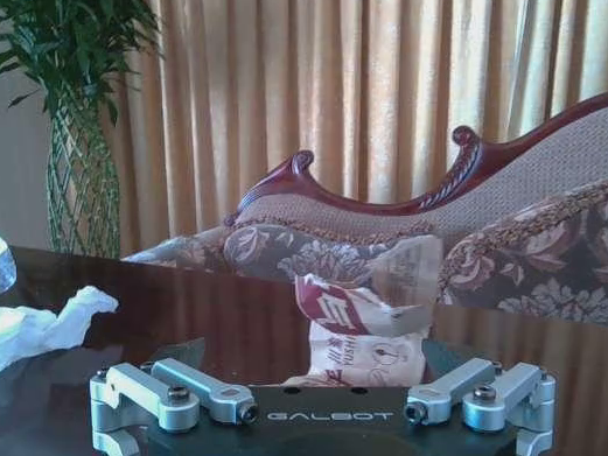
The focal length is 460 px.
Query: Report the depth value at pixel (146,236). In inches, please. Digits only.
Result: 108.0
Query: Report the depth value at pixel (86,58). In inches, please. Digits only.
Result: 67.3
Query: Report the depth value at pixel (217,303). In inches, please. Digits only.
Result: 16.0
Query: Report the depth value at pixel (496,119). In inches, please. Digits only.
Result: 74.9
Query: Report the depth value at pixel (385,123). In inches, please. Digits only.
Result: 81.4
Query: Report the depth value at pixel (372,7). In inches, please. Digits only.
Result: 79.2
